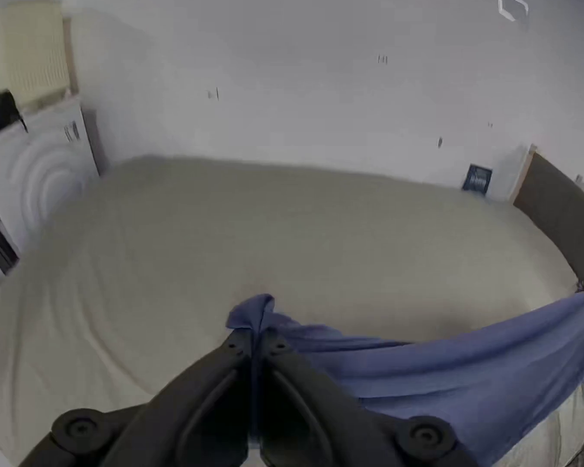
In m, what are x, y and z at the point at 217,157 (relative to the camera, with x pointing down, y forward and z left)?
(-0.335, 0.994, 0.317)

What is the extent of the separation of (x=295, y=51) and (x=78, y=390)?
111.6cm

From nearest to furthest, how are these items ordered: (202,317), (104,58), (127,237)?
1. (202,317)
2. (127,237)
3. (104,58)

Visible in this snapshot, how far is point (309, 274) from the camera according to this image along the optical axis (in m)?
0.518

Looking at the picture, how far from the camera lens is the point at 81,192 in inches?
30.83

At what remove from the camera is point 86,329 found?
32.9cm

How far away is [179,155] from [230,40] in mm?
544

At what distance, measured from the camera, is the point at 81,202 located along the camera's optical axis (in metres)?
0.627

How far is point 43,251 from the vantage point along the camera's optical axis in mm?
440

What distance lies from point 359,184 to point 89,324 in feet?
3.043

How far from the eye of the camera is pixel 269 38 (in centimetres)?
69.7

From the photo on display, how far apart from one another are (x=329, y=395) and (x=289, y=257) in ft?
1.606

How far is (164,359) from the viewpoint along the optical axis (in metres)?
0.333

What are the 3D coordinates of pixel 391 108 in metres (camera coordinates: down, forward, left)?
(-0.494, 0.857, -0.414)

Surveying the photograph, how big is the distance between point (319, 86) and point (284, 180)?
1.290 feet

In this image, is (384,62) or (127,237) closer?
(127,237)

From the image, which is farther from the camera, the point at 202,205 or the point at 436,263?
the point at 202,205

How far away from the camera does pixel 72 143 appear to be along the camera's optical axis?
0.684 m

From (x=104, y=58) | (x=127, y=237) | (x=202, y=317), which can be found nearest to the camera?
(x=202, y=317)

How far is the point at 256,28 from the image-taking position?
0.671 meters

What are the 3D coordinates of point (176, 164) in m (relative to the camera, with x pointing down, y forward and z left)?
(-0.283, 0.892, 0.465)

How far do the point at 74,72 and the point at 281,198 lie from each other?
1173mm

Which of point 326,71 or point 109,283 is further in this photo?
point 326,71
